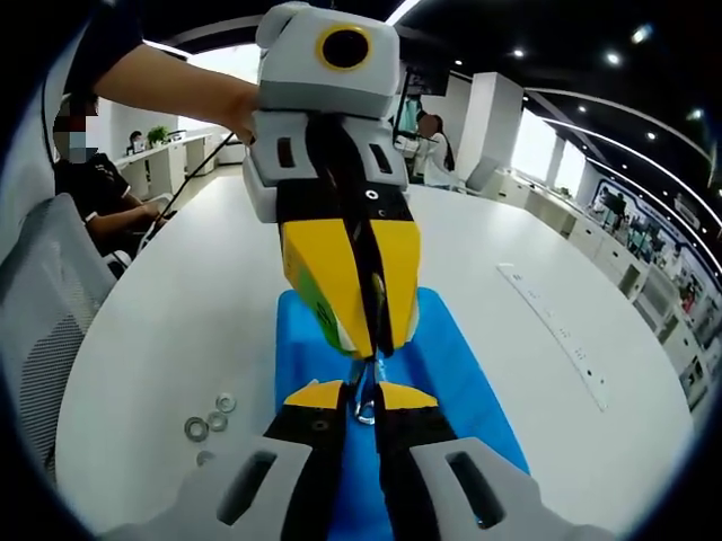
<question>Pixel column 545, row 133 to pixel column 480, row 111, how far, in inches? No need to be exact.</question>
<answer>86 inches</answer>
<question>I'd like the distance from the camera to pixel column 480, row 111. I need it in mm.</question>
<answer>2959 millimetres</answer>
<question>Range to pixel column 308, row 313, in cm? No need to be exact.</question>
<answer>17 centimetres</answer>
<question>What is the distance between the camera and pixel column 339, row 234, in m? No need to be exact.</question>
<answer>0.08 metres</answer>
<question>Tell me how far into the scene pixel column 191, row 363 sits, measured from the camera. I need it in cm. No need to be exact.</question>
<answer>15 centimetres</answer>
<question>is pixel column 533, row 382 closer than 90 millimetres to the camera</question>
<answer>no</answer>
